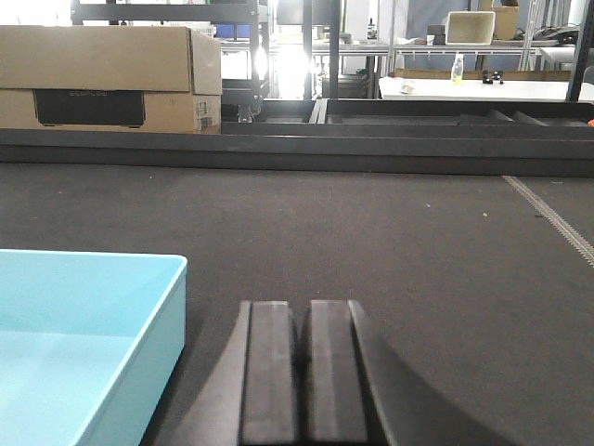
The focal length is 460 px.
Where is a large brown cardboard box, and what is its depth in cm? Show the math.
Pixel: (72, 78)
Edges: (109, 129), (111, 27)
Size in pixels = sqrt((111 - 109)^2 + (129 - 27)^2) = 102 px
Actual size ≈ 21.2 cm
Depth = focal length * actual size / size in pixels = 460 * 21.2 / 102 = 95.6 cm
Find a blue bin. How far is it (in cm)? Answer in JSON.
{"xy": [91, 321], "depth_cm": 50.0}
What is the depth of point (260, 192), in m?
0.890
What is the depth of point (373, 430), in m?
0.072
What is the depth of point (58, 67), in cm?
97.1
